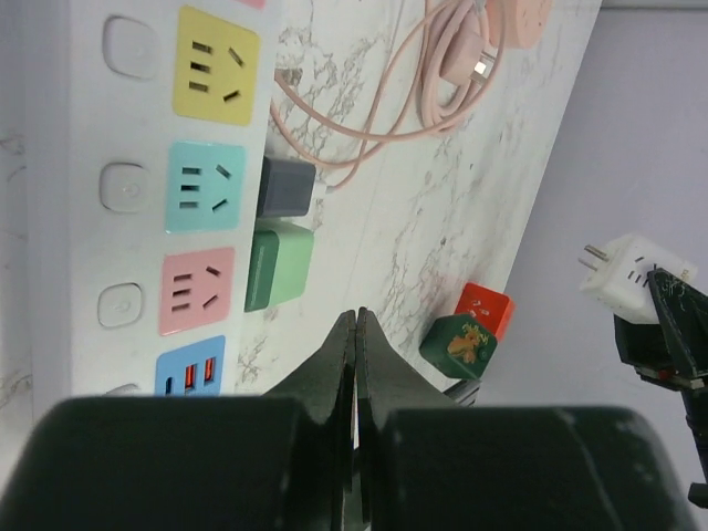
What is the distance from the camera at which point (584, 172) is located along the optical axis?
2.485 feet

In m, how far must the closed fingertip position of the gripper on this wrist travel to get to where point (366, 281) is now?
0.203

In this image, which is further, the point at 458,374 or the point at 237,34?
the point at 458,374

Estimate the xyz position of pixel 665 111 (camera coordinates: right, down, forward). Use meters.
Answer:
(0.497, -0.255, 0.698)

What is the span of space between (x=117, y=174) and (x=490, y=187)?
46.5 centimetres

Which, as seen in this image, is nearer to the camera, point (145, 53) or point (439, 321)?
point (145, 53)

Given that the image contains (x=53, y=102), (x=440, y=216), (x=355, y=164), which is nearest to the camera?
(x=53, y=102)

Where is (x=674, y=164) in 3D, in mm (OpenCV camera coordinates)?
(507, -166, 691)

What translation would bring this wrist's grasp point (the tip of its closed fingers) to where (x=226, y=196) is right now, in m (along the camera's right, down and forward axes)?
(-0.052, -0.047, 0.024)

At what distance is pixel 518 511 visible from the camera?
0.029 meters

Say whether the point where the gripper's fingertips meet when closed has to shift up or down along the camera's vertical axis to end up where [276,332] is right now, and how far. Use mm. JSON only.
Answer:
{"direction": "down", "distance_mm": 23}

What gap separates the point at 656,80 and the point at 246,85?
79.4cm

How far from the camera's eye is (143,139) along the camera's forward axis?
0.139m

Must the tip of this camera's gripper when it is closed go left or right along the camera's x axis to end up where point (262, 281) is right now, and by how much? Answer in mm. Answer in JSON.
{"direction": "left", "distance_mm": 45}

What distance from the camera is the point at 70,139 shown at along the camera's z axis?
123 mm

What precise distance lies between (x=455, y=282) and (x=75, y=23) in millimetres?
468

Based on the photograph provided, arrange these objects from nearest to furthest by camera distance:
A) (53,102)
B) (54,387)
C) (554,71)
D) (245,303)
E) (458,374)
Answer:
(53,102) → (54,387) → (245,303) → (458,374) → (554,71)

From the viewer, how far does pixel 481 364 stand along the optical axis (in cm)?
46.9

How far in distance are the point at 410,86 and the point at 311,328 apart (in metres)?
0.188

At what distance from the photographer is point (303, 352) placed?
31.1 cm

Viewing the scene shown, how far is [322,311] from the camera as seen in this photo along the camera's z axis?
1.027 ft

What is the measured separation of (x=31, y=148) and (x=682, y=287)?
411mm

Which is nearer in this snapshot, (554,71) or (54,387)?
(54,387)

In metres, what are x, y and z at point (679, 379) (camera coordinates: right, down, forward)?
(0.250, 0.088, 0.335)

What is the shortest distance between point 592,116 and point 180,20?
31.14 inches

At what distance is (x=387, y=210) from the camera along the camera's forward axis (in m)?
0.344

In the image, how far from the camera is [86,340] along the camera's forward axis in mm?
145
